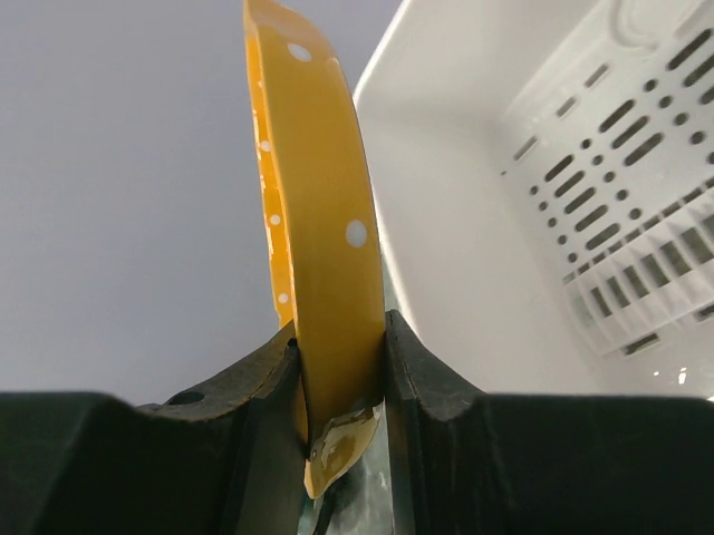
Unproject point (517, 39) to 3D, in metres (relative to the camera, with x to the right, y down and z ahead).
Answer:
(0.128, -0.190, 0.366)

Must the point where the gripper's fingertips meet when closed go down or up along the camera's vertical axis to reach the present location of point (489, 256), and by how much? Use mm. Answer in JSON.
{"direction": "up", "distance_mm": 25}

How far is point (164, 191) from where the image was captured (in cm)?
50.1

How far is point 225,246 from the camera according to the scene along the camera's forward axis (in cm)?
60.1

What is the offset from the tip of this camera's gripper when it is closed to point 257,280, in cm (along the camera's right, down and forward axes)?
(-16.2, 0.5, 52.8)

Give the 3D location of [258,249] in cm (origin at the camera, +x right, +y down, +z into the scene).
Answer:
(-15.2, -2.3, 62.4)

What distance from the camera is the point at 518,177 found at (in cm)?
40.4

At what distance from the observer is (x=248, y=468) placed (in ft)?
0.205

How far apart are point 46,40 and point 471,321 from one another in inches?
15.89

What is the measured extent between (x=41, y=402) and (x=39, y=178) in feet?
1.710

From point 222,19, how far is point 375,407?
1.257 feet

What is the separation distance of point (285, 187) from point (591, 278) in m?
0.306

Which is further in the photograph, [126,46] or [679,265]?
[126,46]

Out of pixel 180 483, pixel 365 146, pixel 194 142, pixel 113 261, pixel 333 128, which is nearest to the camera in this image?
pixel 180 483

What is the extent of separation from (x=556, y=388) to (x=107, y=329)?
0.635 meters

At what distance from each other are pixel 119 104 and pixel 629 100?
43.9cm

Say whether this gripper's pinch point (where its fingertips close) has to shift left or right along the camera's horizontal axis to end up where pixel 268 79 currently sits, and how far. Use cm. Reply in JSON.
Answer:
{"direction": "left", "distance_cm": 1.8}

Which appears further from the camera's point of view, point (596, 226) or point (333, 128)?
point (596, 226)

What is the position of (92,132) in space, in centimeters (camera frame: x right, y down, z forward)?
(-26.6, -13.0, 42.2)

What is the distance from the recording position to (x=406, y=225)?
334 mm

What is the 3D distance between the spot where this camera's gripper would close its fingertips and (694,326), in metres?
0.247

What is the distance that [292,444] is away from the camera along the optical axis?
0.096m

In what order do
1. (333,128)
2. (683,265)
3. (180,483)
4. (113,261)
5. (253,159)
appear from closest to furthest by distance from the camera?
1. (180,483)
2. (333,128)
3. (683,265)
4. (253,159)
5. (113,261)

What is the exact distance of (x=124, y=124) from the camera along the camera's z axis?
1.400 ft

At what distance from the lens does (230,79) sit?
42.4 cm

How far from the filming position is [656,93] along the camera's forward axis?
1.005 ft

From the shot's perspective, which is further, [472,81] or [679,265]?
[472,81]
